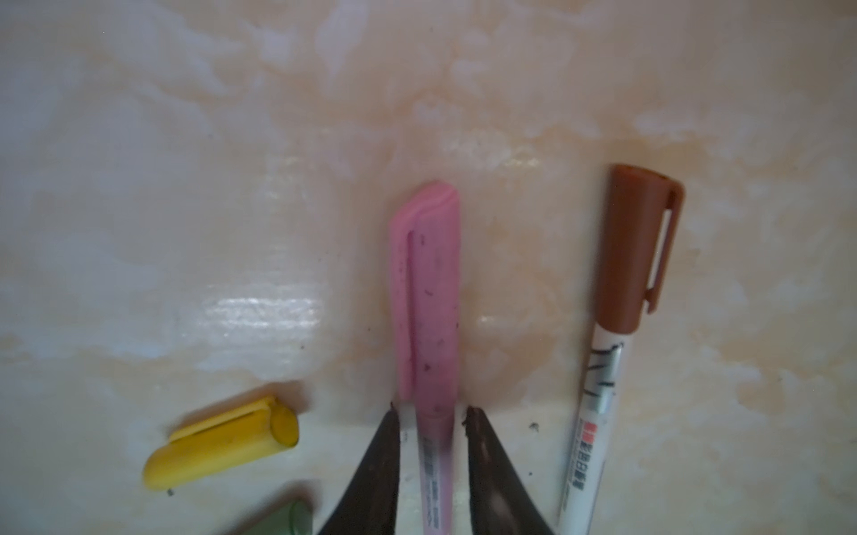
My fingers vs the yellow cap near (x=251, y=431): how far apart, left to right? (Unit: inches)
left 1.9 in
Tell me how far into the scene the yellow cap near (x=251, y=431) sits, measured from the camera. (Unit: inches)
3.2 in
